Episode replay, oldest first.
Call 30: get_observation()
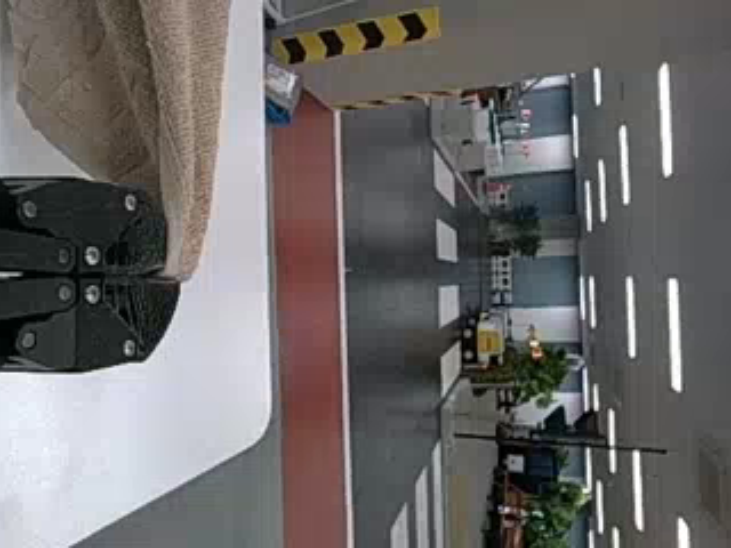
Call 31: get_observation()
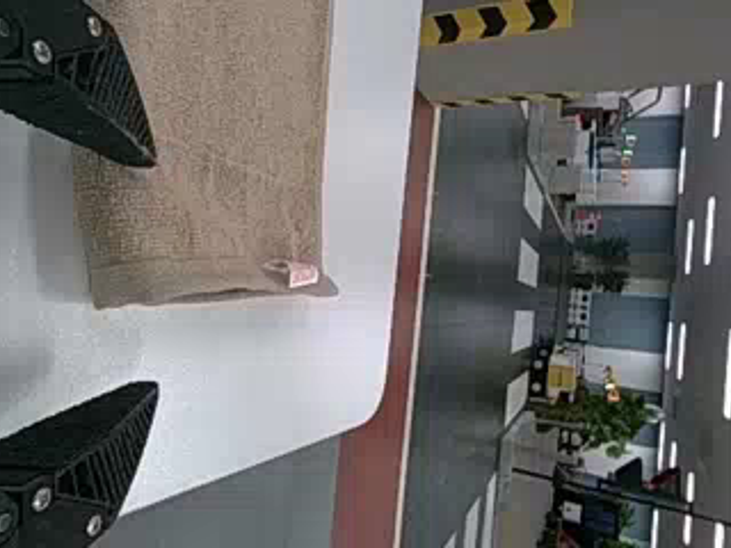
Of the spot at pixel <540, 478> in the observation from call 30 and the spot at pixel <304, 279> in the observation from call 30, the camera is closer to the spot at pixel <304, 279> in the observation from call 30.
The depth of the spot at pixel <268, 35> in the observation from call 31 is 27 centimeters.
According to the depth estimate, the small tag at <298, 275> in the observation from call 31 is 30 centimeters from the camera.
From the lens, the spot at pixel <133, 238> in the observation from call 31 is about 21 centimeters away.
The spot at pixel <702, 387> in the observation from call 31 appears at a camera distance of 866 centimeters.
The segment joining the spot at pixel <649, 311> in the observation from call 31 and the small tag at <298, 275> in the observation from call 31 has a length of 1502 centimeters.
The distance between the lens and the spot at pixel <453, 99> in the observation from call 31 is 277 centimeters.
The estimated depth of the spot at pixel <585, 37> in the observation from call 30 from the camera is 224 centimeters.
